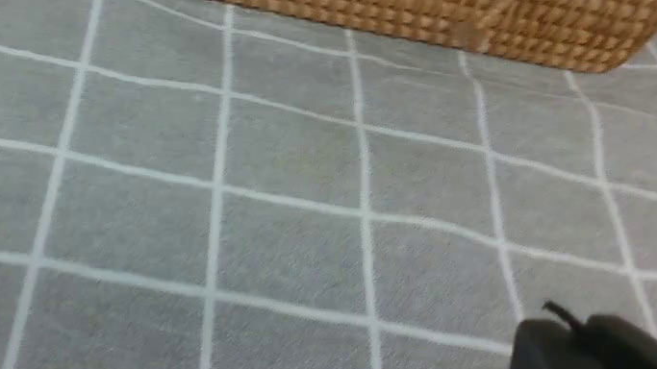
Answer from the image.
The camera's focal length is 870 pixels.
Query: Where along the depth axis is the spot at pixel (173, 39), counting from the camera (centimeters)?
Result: 30.2 cm
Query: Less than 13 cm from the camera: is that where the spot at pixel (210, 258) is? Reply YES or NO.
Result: NO
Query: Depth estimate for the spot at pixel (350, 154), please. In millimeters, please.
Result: 297 mm
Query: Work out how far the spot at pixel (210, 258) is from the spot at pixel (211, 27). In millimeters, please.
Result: 106 mm
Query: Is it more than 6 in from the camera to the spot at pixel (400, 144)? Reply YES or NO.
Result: YES
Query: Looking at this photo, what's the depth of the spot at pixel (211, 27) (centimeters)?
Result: 31.8 cm
